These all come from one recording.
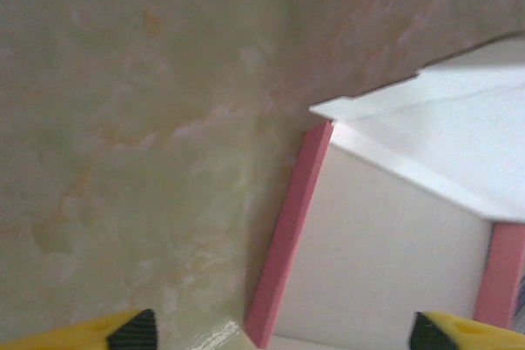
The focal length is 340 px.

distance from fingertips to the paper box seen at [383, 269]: 170 millimetres
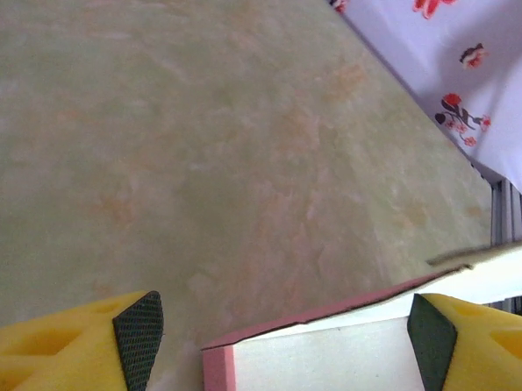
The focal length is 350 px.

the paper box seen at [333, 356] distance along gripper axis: 86 millimetres
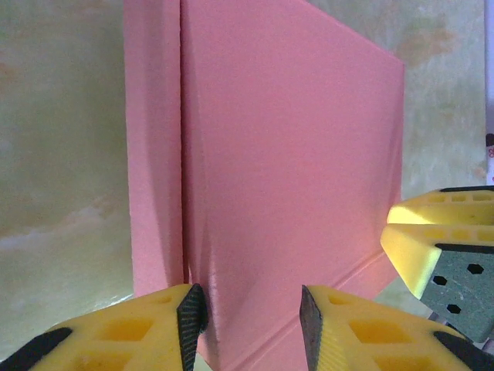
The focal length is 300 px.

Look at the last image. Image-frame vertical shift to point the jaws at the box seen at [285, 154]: up
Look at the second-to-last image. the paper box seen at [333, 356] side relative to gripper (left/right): right
